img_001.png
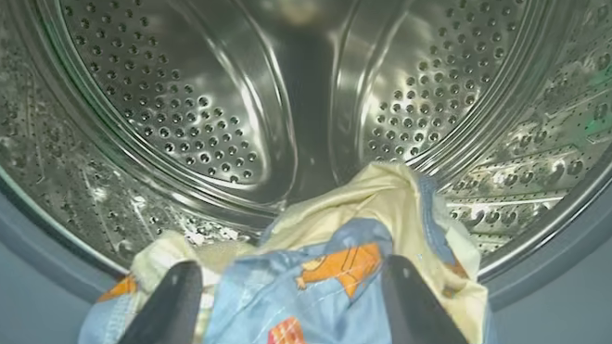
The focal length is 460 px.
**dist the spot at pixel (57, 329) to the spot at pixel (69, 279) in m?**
0.038 m

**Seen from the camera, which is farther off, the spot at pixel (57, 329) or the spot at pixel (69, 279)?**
The spot at pixel (69, 279)

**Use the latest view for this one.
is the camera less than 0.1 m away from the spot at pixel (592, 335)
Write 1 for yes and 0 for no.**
0

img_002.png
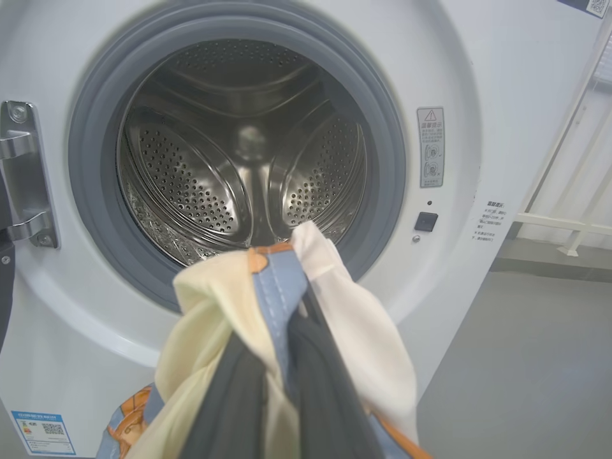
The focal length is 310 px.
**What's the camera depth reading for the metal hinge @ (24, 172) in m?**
0.255 m

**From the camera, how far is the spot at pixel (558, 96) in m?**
0.290 m

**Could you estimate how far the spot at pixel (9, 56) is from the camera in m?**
0.218 m

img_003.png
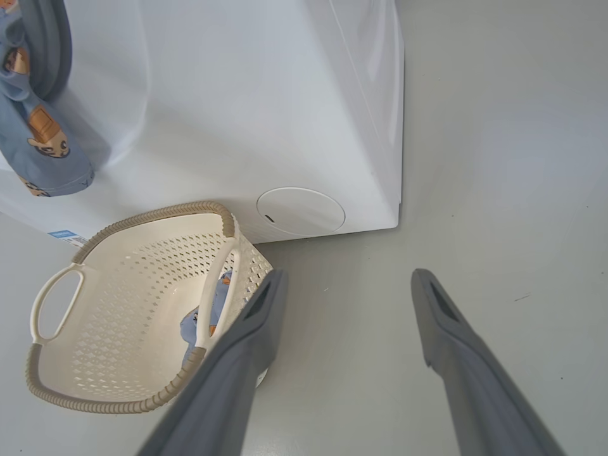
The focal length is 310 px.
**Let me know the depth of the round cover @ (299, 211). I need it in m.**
0.372 m

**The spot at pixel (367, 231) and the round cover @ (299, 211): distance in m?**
0.102 m

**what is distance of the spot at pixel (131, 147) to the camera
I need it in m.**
0.319 m

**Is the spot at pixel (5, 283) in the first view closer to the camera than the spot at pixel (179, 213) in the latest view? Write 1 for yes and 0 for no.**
1

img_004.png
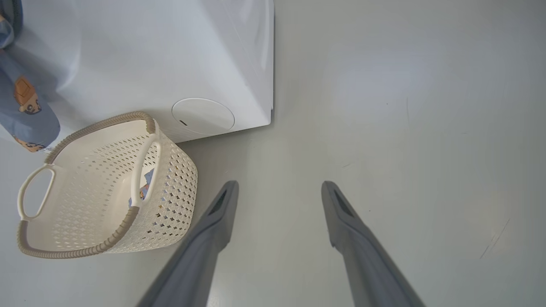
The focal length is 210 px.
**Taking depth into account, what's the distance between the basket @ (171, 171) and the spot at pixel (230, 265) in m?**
0.175 m

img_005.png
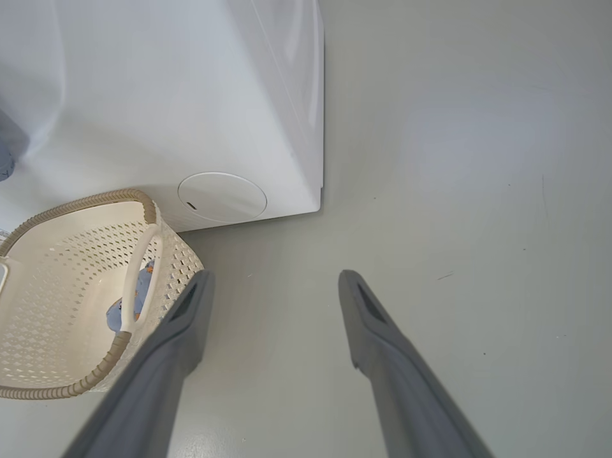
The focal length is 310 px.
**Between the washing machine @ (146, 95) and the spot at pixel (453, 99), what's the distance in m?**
0.383 m

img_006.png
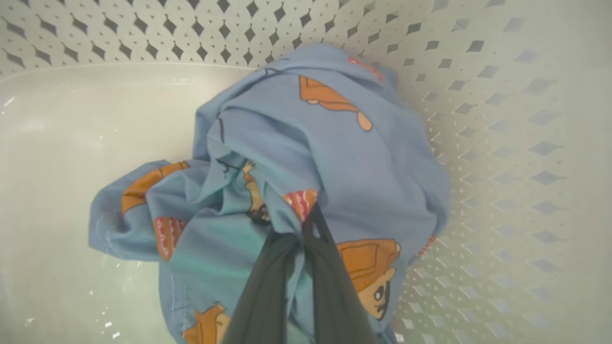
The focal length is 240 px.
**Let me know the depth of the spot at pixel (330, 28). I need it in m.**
0.103 m

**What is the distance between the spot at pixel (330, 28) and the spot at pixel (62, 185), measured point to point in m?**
0.164 m

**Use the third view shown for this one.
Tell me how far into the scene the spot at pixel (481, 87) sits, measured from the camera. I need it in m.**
0.438 m

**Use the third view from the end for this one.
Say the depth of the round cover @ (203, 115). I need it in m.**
0.363 m

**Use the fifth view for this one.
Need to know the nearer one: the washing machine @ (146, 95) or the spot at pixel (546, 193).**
The washing machine @ (146, 95)

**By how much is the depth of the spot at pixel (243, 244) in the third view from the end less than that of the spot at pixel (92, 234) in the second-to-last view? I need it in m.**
0.078 m

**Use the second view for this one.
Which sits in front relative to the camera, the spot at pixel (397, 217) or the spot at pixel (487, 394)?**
The spot at pixel (397, 217)

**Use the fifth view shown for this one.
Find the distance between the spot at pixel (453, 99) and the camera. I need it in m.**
0.432 m

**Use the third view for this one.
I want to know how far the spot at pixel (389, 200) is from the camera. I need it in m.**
0.340 m

